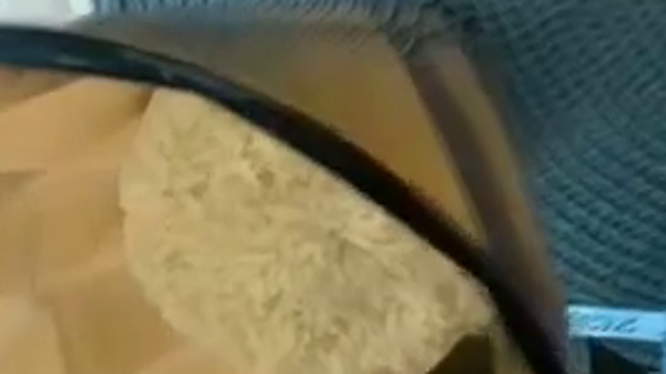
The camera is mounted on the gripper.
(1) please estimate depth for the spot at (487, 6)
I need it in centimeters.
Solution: I'd estimate 20.0 centimeters.
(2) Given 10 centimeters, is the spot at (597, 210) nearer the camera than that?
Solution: No
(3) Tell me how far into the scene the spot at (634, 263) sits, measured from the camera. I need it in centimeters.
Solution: Looks like 21.0 centimeters.
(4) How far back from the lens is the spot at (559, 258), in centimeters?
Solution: 21.5 centimeters, roughly.
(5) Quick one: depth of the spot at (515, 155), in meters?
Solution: About 0.209 meters.
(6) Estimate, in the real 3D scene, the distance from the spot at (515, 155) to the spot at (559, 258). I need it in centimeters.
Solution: Just about 3.2 centimeters.
